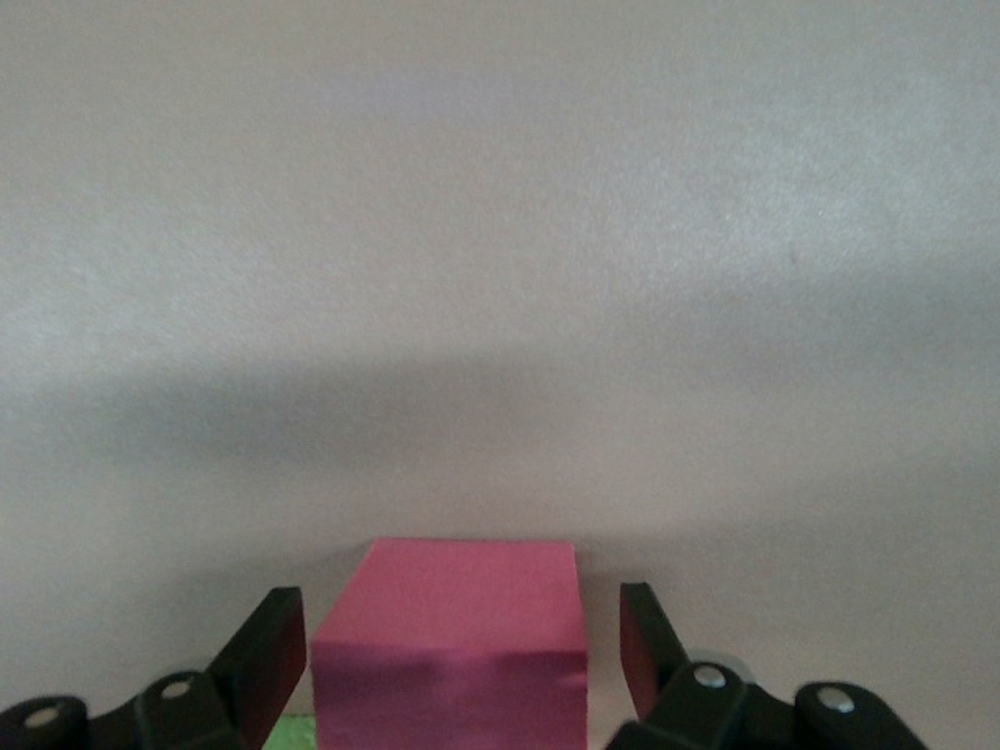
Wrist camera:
How far are you from the red block at 450,644? Measure from the fingertips. Give it in centimetres.
Answer: 3.5 cm
